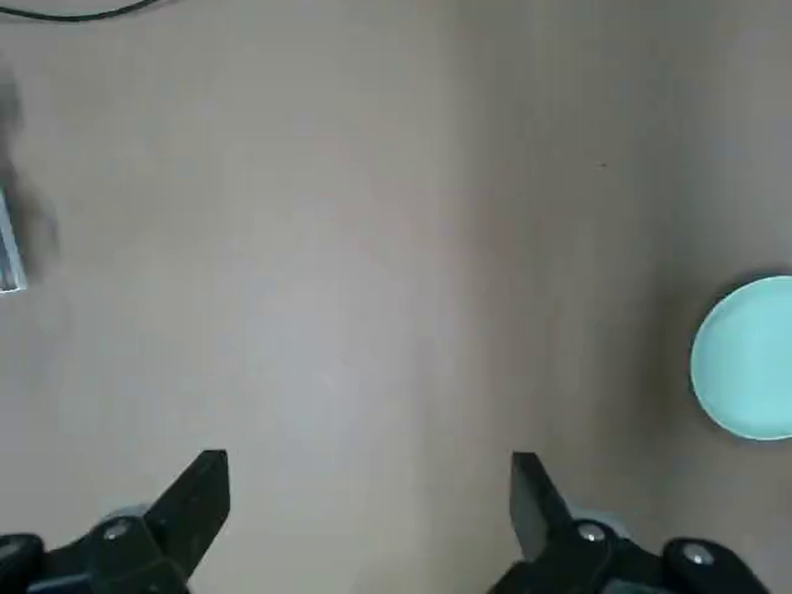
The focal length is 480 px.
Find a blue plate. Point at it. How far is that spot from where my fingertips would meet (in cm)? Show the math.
Where the fingertips would meet: pixel (372, 459), depth ≈ 15.6 cm
Blue plate: pixel (740, 355), depth ≈ 58.4 cm
Forward = object depth − fingertip depth = 58.4 − 15.6 = 42.8 cm
Right of the fingertips ≈ 42.9 cm
Down from the fingertips ≈ 1.3 cm
Total distance = √(forward² + right² + down²) = √(42.8² + 42.9² + 1.3²) = 60.6 cm
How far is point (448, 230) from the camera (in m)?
0.573
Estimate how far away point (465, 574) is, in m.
0.641
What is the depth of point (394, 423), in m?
0.611
